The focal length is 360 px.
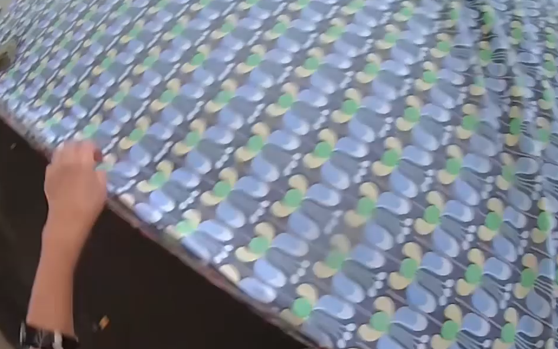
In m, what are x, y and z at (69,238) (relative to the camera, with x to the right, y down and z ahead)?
(-0.226, 0.062, 0.339)

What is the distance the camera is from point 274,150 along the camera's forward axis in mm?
454

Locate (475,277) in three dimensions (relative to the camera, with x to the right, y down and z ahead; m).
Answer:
(0.234, 0.114, 0.371)

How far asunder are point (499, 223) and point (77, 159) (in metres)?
0.52

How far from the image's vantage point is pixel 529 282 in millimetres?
359

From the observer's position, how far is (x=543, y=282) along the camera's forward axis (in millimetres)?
350

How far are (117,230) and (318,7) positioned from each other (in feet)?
3.42

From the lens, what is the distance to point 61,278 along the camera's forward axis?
321 mm

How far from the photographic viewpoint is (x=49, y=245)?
0.33 meters

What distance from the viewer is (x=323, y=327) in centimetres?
35.2

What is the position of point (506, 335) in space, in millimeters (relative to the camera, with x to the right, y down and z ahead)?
(277, 181, 341)

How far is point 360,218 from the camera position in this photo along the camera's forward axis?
0.41m

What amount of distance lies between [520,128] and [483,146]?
72 mm

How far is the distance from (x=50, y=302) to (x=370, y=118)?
1.447 ft

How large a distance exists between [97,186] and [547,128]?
0.62 metres

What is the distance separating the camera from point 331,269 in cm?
39.0

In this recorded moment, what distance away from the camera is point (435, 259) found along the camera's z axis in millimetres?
386
